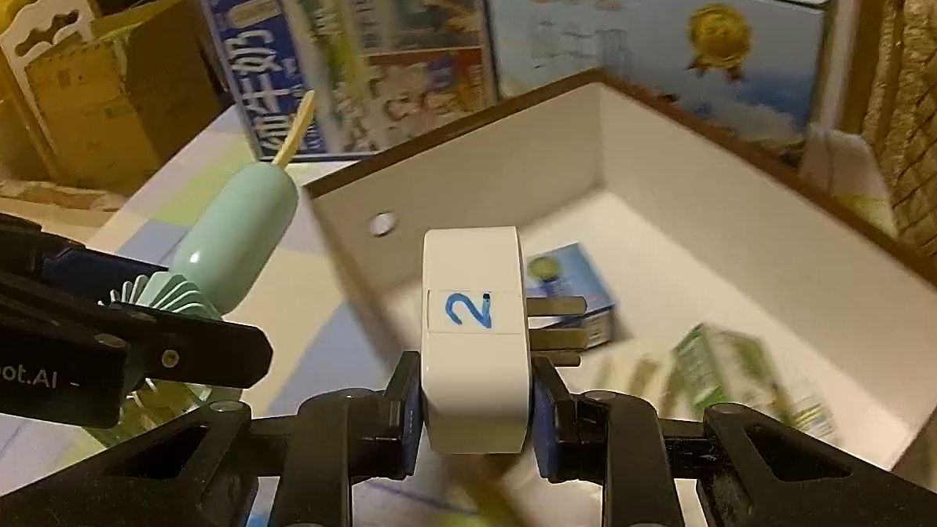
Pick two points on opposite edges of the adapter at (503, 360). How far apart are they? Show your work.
Actual size ≈ 5.3 cm
Endpoints: (503, 227), (503, 452)
Size in pixels = 452 - 227 = 225 px
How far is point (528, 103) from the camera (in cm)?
42.5
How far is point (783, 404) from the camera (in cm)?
29.0
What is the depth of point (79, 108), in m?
1.118
